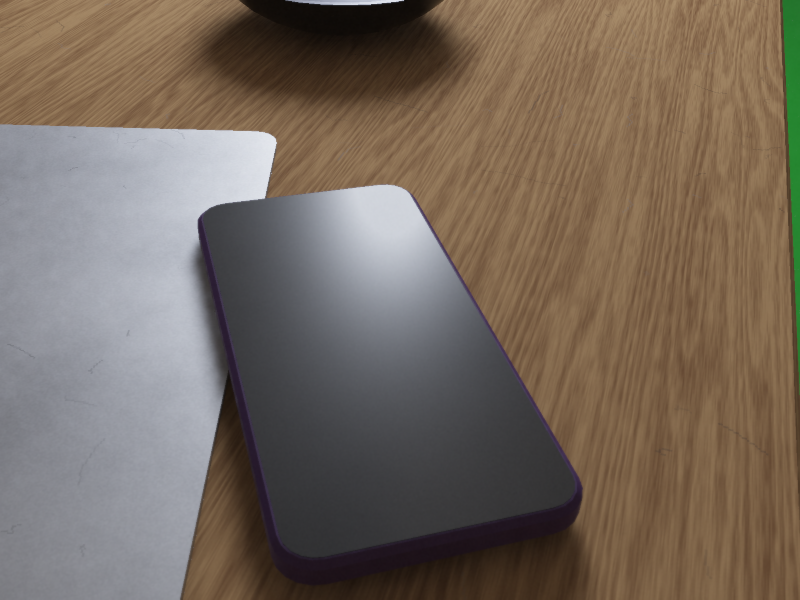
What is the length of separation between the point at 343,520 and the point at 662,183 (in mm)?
204

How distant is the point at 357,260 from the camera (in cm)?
28.9

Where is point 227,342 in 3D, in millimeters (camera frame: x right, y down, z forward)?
(-47, 11, 258)

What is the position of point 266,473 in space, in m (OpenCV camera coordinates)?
(-0.031, 0.040, 0.219)

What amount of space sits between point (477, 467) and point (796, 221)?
1.43 m

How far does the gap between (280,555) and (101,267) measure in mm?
132

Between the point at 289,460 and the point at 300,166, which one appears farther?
the point at 300,166

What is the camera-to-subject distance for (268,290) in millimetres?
275

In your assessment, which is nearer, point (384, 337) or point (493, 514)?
point (493, 514)

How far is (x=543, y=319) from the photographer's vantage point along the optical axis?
11.28 inches

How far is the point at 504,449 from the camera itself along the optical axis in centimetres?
22.8

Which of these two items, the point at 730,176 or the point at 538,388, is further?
the point at 730,176

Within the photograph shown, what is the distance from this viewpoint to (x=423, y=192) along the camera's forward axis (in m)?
0.34

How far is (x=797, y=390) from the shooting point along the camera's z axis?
0.27 meters

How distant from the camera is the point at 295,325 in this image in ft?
0.86

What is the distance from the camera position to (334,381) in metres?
0.24

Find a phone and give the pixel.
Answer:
[373, 389]

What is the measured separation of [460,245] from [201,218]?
8.5cm
